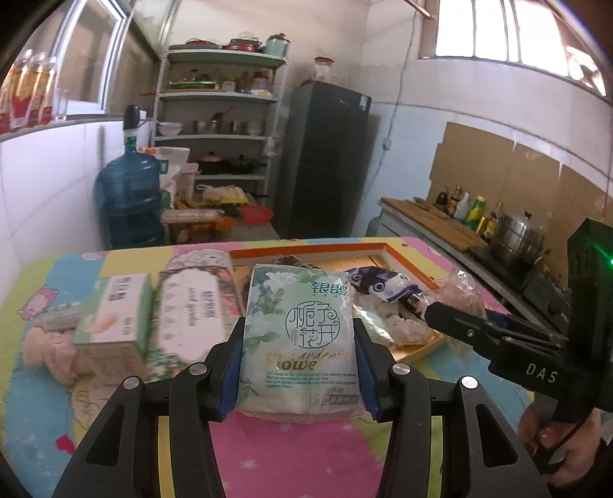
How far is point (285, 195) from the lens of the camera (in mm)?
2032

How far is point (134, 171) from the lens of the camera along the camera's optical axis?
66.1 centimetres

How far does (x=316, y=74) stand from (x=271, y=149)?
0.869m

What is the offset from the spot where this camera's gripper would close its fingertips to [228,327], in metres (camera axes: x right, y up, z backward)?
(-0.059, -0.017, -0.046)

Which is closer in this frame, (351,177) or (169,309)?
(169,309)

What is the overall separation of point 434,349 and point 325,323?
0.742 ft

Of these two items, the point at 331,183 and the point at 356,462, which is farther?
the point at 331,183

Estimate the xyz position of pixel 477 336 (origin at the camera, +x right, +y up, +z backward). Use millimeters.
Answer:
(101, -43, -105)

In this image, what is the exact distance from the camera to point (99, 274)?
0.855 feet

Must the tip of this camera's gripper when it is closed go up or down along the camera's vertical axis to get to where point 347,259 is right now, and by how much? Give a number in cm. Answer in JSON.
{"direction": "up", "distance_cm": 3.9}

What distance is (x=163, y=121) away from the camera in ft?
4.972

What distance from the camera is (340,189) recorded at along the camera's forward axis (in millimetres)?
2040

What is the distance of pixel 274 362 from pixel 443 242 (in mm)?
1016

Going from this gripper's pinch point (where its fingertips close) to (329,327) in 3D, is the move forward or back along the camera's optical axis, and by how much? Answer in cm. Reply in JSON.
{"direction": "back", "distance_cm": 3.0}

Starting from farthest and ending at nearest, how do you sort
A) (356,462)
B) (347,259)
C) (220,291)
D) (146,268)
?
(347,259) → (146,268) → (220,291) → (356,462)

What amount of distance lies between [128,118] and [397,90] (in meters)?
1.996

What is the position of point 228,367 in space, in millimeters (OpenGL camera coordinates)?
(-27, -38, -76)

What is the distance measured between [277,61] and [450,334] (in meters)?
2.130

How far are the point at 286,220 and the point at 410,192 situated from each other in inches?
42.59

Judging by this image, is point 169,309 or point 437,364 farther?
point 437,364

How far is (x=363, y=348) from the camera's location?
0.088 m

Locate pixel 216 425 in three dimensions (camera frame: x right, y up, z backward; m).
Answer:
(-0.070, -0.133, -0.149)

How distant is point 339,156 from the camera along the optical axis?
1.836 meters

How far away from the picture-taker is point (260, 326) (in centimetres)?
9.8

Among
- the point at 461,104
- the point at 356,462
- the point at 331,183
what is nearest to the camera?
the point at 356,462

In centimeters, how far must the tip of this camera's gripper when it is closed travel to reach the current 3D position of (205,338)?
8.1

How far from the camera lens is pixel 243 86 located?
161.3 cm
